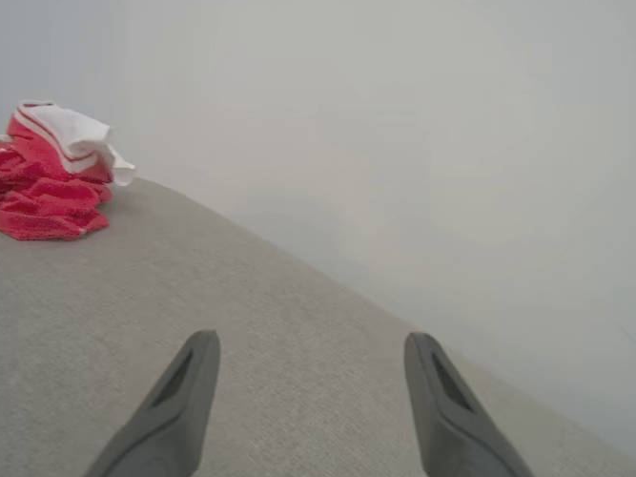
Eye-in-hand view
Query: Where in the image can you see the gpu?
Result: I don't see any gpu in this image.
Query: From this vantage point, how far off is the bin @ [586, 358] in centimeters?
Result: I don't see the bin anywhere in the frame.
Query: Where in the image can you see the plain white wall?
Result: [460, 65]
